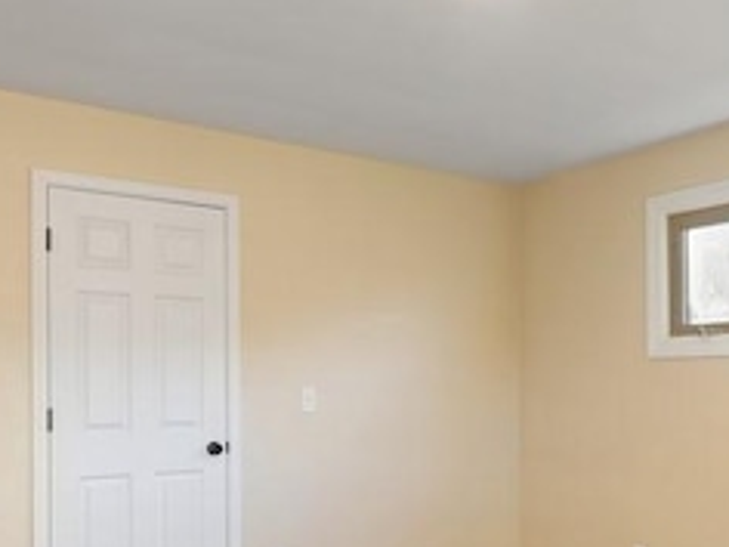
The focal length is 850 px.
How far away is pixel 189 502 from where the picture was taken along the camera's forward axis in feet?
12.5

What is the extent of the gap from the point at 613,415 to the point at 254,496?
1.87 m

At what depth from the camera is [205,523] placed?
383cm

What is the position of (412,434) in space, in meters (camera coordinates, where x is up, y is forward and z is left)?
(-0.88, 4.51, -0.27)

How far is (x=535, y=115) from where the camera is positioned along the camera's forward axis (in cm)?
379

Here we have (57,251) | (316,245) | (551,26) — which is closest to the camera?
(551,26)

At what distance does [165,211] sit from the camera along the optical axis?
3914 mm

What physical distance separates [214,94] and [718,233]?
2348mm

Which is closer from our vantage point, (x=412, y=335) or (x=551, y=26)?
(x=551, y=26)

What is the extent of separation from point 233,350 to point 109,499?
2.81 feet

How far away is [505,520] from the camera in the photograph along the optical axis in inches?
187

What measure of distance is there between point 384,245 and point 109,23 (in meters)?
1.97

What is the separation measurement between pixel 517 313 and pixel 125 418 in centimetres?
235

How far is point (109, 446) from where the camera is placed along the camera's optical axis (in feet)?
12.0

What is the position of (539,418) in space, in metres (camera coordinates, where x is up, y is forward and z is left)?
(-0.85, 4.75, -1.01)

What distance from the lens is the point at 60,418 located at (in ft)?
11.7

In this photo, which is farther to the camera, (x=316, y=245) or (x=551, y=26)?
(x=316, y=245)

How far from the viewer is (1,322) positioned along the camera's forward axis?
3.48m

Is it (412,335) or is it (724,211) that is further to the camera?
(412,335)

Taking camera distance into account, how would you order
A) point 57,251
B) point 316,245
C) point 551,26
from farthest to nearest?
point 316,245
point 57,251
point 551,26

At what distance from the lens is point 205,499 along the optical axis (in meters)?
3.85

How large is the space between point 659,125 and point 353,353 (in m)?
1.84

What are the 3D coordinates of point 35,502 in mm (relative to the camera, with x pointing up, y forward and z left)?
(-943, 3451, 1324)
